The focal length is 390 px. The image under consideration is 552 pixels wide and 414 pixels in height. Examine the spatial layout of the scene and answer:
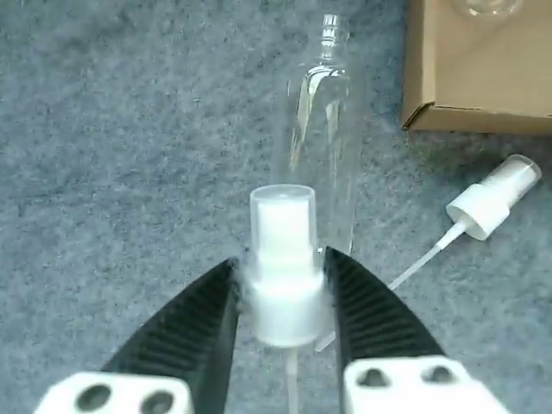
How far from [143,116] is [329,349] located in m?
0.162

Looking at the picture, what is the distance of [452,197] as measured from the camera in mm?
200

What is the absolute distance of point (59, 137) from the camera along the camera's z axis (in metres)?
0.223

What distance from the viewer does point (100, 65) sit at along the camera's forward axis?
0.222 meters

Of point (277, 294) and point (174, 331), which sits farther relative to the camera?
point (277, 294)

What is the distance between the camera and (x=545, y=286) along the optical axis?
194 mm

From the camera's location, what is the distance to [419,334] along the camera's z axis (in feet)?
0.293

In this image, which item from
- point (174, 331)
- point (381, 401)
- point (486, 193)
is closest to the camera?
point (381, 401)

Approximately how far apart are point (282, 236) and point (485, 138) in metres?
0.140

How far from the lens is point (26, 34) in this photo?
0.228 metres

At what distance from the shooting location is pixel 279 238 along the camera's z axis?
0.117 meters

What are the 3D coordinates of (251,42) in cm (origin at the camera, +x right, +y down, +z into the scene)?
(-1.3, -8.9, 21.3)

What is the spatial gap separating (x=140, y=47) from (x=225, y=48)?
0.160 ft

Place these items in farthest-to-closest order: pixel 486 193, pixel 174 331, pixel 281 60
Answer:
pixel 281 60, pixel 486 193, pixel 174 331

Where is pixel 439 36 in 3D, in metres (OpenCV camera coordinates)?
(0.084, -0.087, 0.200)

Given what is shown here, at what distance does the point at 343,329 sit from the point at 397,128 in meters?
0.138

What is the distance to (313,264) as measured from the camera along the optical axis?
0.120 meters

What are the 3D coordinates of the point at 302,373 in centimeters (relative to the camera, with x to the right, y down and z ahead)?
(1.4, 8.7, 20.5)

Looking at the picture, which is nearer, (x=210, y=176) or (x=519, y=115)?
(x=519, y=115)

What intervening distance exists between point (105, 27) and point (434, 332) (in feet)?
0.800

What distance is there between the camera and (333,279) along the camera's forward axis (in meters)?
0.119

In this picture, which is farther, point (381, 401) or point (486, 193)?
point (486, 193)

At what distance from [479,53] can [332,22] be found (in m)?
0.077
